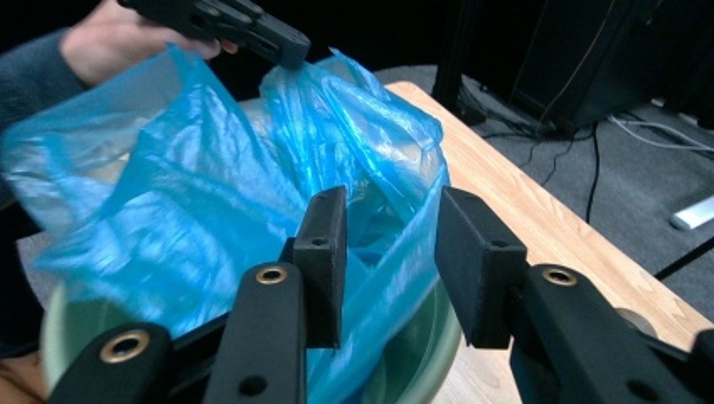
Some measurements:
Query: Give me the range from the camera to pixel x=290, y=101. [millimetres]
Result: 265 mm
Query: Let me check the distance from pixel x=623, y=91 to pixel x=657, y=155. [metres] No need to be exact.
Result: 0.32 m
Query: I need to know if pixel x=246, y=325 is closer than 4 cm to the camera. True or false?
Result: False
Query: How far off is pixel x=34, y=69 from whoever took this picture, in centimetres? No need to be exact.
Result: 27 cm
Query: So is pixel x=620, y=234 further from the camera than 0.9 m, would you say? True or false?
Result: True
